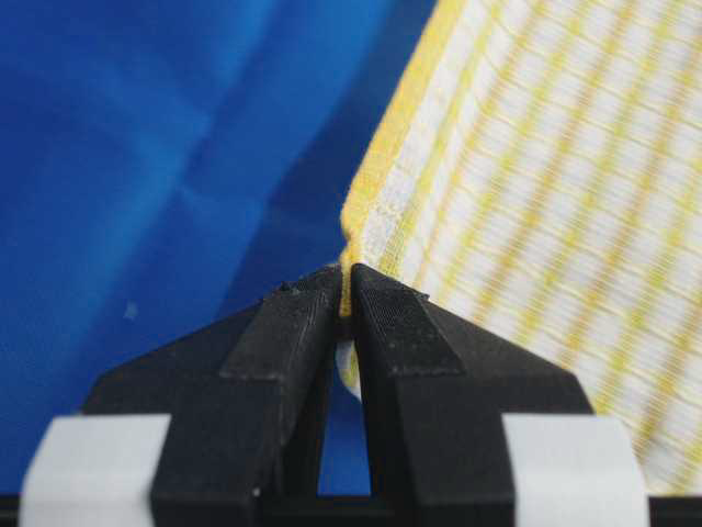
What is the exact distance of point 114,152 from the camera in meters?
0.209

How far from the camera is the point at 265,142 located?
208mm

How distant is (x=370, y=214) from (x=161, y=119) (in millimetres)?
81

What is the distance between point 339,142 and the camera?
0.207 meters

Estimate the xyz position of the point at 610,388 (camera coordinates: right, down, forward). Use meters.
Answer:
(0.073, 0.035, 0.188)

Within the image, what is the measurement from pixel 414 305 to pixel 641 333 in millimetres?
98

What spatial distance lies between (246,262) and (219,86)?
0.193 feet

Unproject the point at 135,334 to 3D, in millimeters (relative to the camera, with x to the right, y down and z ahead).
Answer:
(-56, 21, 192)

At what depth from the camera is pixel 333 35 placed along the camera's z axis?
0.218 metres

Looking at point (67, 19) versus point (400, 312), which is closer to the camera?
point (400, 312)

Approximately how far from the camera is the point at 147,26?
8.71 inches

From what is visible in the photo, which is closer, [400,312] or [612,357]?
[400,312]

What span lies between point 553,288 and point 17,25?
18.6 centimetres

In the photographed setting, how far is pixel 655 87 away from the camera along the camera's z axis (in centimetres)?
20.8

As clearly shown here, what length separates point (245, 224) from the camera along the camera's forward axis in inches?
7.88

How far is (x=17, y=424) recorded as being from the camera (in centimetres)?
18.7

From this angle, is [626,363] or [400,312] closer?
[400,312]

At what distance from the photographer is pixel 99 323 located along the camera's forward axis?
19.3 cm

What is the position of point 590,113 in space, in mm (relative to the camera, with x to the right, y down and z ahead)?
(75, -43, 207)

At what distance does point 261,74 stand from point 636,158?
0.114 m

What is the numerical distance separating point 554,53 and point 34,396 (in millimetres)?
182
